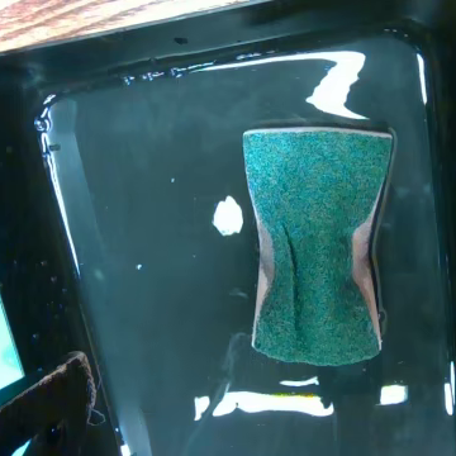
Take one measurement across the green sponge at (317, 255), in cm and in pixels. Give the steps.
Physical span ≈ 9.3 cm
Edge pixels: (317, 128), (317, 364)
Span in the image = 364 - 128 = 236 px
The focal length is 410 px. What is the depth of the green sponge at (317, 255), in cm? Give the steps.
Depth = focal length * physical span / span in the image = 410 * 9.3 / 236 = 16.2 cm
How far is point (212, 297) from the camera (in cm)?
19.5
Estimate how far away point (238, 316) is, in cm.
19.5
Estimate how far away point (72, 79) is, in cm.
17.4
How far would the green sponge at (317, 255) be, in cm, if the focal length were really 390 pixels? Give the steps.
Depth = focal length * physical span / span in the image = 390 * 9.3 / 236 = 15.4 cm
